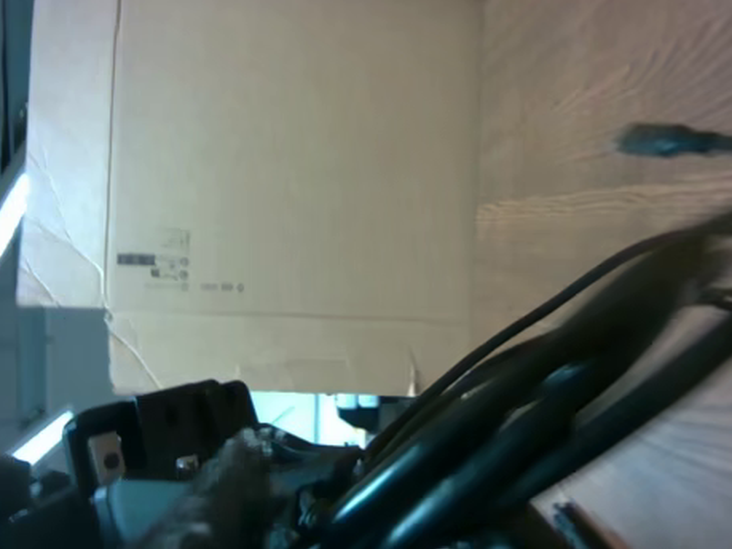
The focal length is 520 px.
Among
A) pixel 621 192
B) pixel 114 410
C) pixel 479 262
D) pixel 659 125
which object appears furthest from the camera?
pixel 479 262

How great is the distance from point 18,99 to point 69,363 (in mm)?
1709

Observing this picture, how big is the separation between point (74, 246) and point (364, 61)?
0.62 meters

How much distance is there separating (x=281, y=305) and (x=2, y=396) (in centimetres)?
311.1

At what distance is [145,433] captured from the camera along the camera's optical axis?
194mm

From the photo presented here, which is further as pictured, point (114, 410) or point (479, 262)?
point (479, 262)

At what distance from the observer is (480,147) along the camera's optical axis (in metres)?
0.95

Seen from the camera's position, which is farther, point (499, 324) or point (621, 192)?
point (499, 324)

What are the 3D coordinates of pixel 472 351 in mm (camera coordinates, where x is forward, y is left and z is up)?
(961, -198, -143)

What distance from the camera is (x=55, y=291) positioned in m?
0.92

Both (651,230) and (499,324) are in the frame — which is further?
(499,324)

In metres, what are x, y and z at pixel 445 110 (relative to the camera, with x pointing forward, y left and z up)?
(0.969, -0.149, 0.306)

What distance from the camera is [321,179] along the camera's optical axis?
0.95 meters

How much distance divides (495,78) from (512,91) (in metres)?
0.09

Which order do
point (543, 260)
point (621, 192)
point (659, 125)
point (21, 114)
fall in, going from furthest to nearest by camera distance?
point (21, 114), point (543, 260), point (621, 192), point (659, 125)

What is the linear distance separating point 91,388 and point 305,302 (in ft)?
10.60

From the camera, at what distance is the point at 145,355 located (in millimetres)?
946

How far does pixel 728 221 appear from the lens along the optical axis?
1.257 ft

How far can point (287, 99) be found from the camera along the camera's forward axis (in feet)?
3.08

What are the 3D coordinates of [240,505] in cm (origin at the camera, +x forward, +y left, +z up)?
(6.9, 1.7, -3.1)

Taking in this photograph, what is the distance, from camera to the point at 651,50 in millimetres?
475

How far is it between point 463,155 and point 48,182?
749 millimetres

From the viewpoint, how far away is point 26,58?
2865mm
